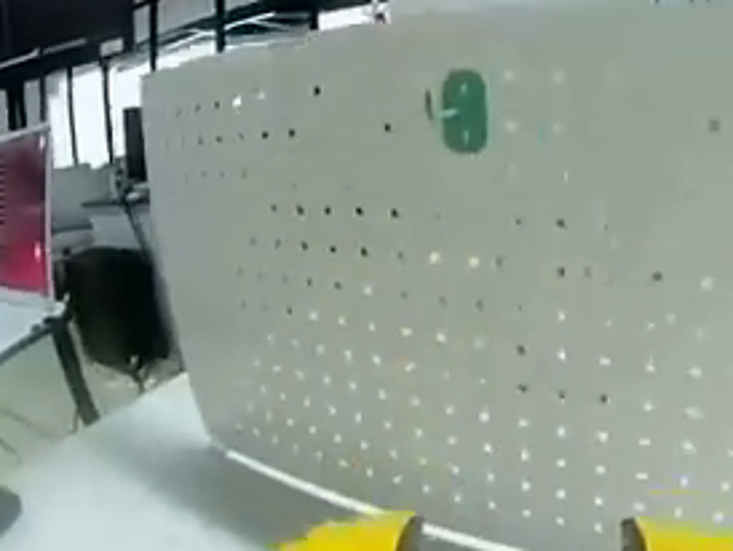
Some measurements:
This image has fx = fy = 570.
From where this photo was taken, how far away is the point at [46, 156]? The depth is 66.9cm.
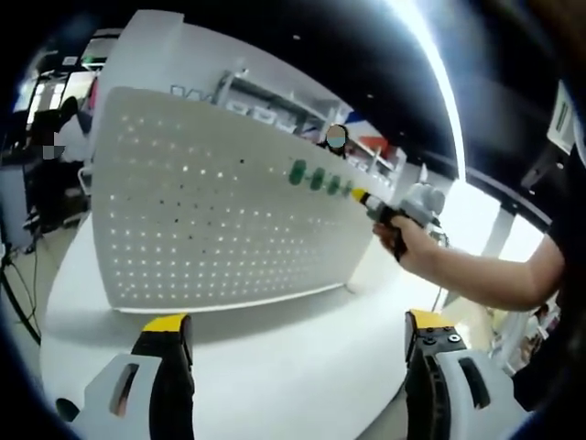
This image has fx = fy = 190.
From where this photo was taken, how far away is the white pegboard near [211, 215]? The depth is 27.5cm.
